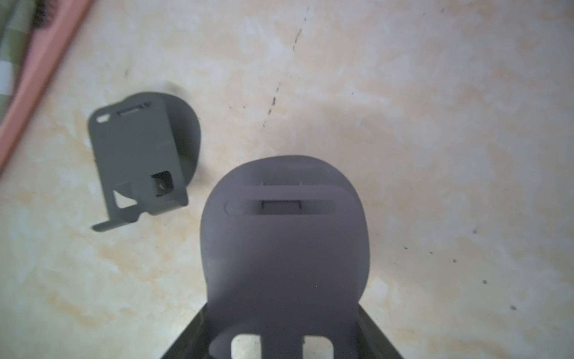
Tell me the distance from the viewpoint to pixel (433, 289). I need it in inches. 5.5 inches
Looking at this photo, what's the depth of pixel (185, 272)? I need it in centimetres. 15.5 centimetres
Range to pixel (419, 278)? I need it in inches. 5.5 inches
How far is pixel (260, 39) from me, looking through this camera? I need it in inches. 6.2 inches
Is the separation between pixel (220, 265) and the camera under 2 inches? no
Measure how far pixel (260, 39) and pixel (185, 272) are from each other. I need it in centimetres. 17.9 centimetres
